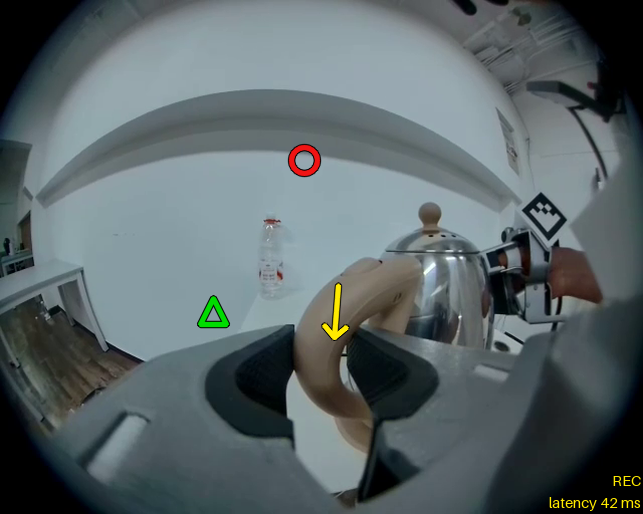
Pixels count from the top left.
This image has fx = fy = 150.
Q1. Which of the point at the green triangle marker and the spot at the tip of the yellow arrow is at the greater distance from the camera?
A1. the point at the green triangle marker

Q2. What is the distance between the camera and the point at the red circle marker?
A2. 52.7 centimetres

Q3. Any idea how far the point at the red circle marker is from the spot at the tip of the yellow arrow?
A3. 61.2 centimetres

